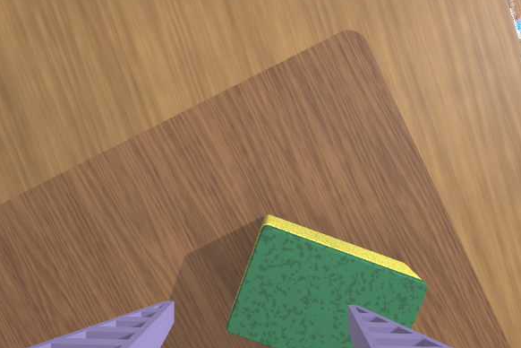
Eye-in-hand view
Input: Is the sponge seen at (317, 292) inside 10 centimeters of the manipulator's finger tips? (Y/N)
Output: Y
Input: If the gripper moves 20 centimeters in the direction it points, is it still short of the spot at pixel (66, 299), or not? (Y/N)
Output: N
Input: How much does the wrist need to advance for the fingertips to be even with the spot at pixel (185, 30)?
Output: It's 8.5 centimeters.
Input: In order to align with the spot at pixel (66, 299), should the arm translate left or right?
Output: My answer: left.
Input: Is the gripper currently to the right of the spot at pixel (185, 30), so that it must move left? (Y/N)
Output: Y
